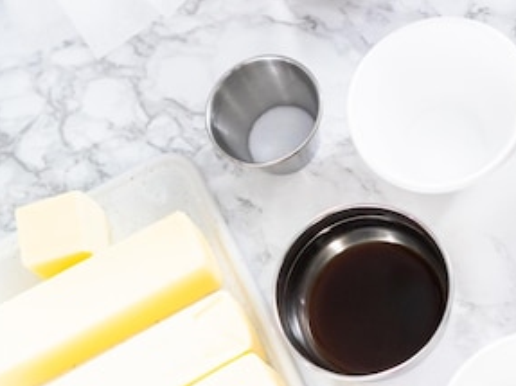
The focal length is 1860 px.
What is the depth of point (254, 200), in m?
0.895
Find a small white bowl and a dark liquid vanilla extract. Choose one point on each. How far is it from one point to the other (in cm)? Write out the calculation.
Small white bowl: pixel (439, 103), depth ≈ 88.5 cm
Dark liquid vanilla extract: pixel (374, 307), depth ≈ 85.0 cm
Gap in the image plane ≈ 9.9 cm
Depth gap = 88.5 - 85.0 = 3.5 cm
Distance = √(gap in the image plane² + depth gap²) = √(9.9² + 3.5²) = 10.5 cm
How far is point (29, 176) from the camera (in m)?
0.917
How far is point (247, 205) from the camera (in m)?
0.895
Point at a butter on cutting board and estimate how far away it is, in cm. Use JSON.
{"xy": [90, 306], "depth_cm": 85.1}
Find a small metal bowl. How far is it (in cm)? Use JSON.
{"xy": [364, 291], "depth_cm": 85.5}
